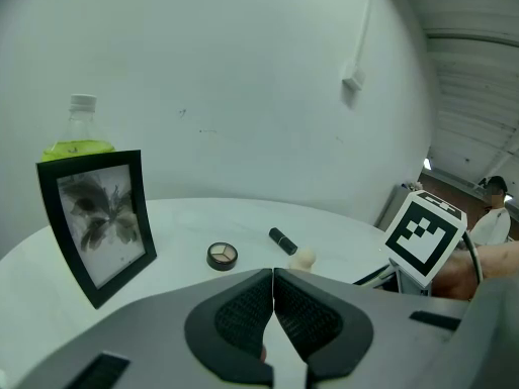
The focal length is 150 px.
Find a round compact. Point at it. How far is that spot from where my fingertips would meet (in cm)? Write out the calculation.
Where the fingertips would meet: pixel (282, 264), depth ≈ 11.0 cm
Round compact: pixel (223, 255), depth ≈ 23.3 cm
Ahead = object depth - fingertip depth = 23.3 - 11.0 = 12.3 cm
Right of the fingertips ≈ -8.7 cm
Down from the fingertips ≈ 4.5 cm
Straight-line distance = √(ahead² + right² + down²) = √(12.3² + (-8.7)² + 4.5²) = 15.7 cm
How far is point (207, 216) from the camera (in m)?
0.348
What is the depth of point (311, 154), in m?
0.582
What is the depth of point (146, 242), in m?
0.174
